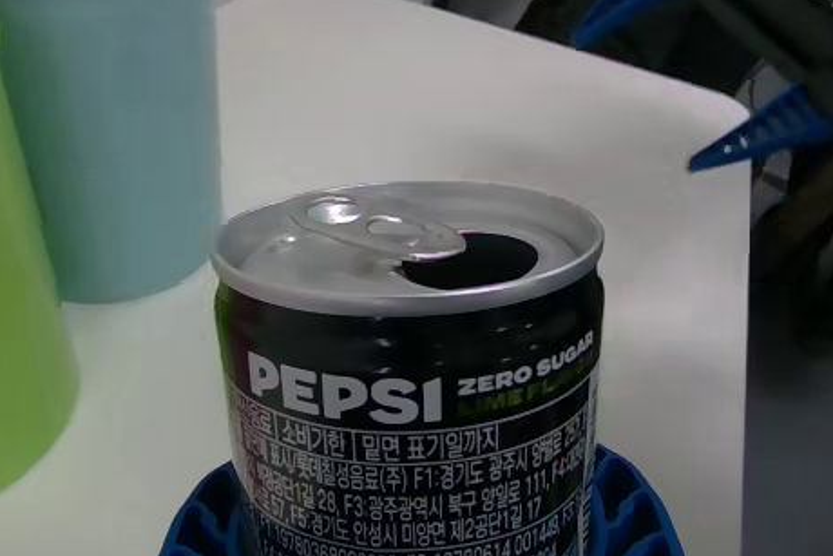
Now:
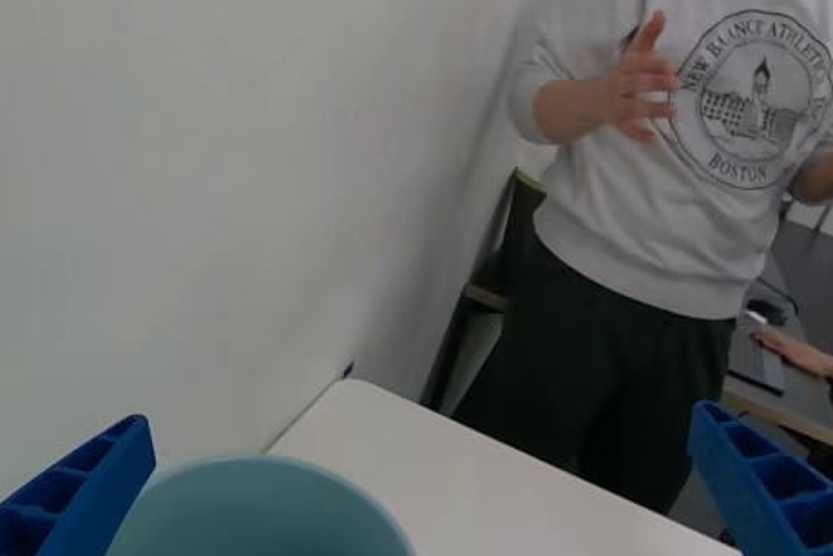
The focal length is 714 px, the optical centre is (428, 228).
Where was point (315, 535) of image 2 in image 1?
out of view
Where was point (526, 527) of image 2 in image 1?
[455, 66]
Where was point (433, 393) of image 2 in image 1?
hidden
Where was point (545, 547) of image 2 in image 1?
[472, 79]
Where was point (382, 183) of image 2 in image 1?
out of view
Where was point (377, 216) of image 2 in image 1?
out of view
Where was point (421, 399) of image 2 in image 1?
hidden
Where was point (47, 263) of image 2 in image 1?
out of view
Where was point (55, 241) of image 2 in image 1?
out of view
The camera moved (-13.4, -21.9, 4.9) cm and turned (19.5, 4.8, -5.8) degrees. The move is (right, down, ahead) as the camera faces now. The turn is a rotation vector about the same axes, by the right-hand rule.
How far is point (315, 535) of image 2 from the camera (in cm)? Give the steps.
Same point in image 1: out of view, so can't triangulate
Depth by eye ≈ 42.3 cm
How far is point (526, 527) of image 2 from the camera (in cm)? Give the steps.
Same point in image 1: (455, 66)
Lens distortion: small
Corrected for the turn = (455, 66) rotated by (-19.5, -4.8, 5.8) degrees = (398, 312)
Shift in y = 312 - 527 = -215 px
Pixels from centre = 312 - 228 = 84 px
Depth = (focal length · move down - pixels from centre · move ahead) / shift = (714 · (-21.9) - 84 · 4.9) / (-215) = (-15636.6 - 411.6) / (-215) = -16048.2 / (-215) = 74.6 cm
